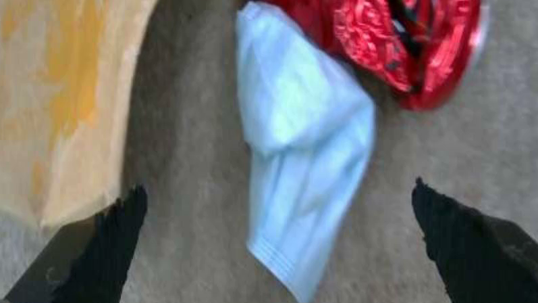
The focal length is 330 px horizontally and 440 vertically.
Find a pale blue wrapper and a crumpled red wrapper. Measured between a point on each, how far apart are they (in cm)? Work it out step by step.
Pale blue wrapper: at (299, 159), depth ≈ 15.7 cm
Crumpled red wrapper: at (369, 17), depth ≈ 16.1 cm
Offset across the image ≈ 6.3 cm
Depth offset = 16.1 - 15.7 = 0.4 cm
Straight-line distance = √(offset across the image² + depth offset²) = √(6.3² + 0.4²) = 6.3 cm
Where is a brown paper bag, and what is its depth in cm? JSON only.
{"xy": [32, 78], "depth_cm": 14.0}
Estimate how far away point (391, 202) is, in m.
0.19
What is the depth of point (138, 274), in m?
0.20
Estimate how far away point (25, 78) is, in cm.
14.0
